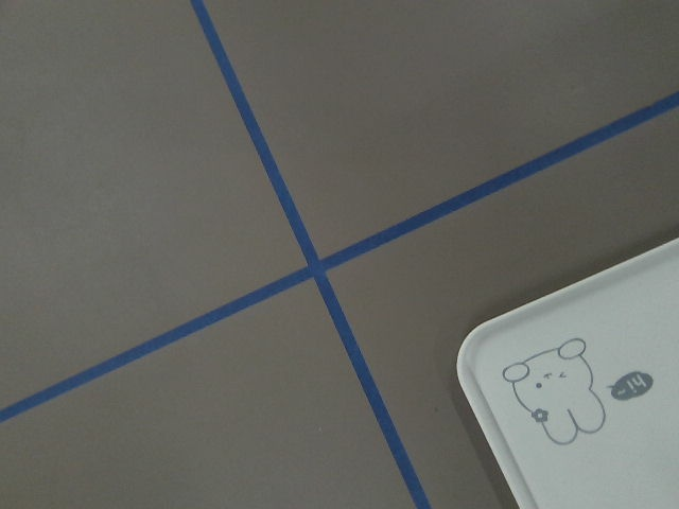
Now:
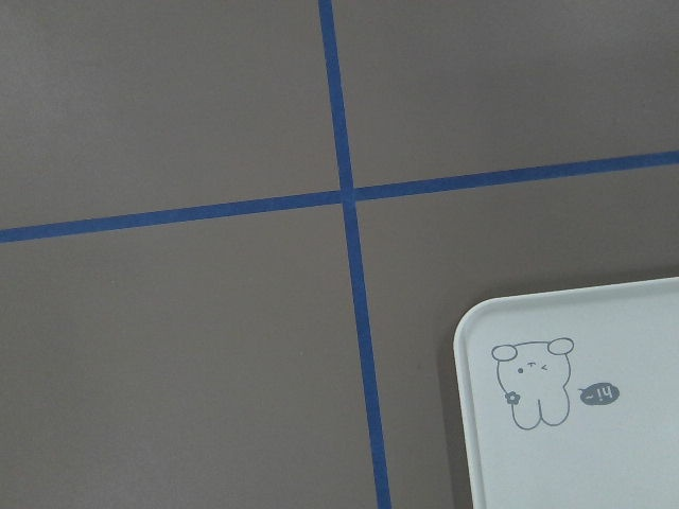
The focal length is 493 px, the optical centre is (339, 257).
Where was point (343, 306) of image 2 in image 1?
[345, 374]
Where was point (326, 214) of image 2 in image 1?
[302, 292]
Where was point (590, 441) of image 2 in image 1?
[638, 438]
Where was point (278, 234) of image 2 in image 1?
[266, 324]
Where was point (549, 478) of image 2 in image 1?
[607, 489]
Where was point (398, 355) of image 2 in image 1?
[412, 405]
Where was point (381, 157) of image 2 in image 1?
[335, 222]
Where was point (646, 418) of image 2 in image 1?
out of view
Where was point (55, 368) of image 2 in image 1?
out of view
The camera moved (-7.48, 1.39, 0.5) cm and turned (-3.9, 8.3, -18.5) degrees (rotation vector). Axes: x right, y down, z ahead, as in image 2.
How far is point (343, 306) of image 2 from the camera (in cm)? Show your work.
In image 1: (345, 374)
Lens distortion: small
With the camera's turn undone = (345, 374) rotated by (3.9, -8.3, 18.5) degrees = (243, 325)
Parallax in x = 243 - 343 = -100 px
Pixels from centre = 243 - 339 = -96 px
Depth = (focal length * move right - pixels from centre * move ahead) / parallax = (493 * (-7.48) - (-96) * 0.5) / (-100) = (-3687.64 - (-48)) / (-100) = -3639.64 / (-100) = 36.4 cm
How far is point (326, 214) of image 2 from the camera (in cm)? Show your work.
In image 1: (302, 292)
Lens distortion: small
With the camera's turn undone = (302, 292) rotated by (3.9, -8.3, 18.5) degrees = (226, 234)
Parallax in x = 226 - 326 = -100 px
Pixels from centre = 226 - 339 = -113 px
Depth = (focal length * move right - pixels from centre * move ahead) / parallax = (493 * (-7.48) - (-113) * 0.5) / (-100) = (-3687.64 - (-56.5)) / (-100) = -3631.14 / (-100) = 36.3 cm
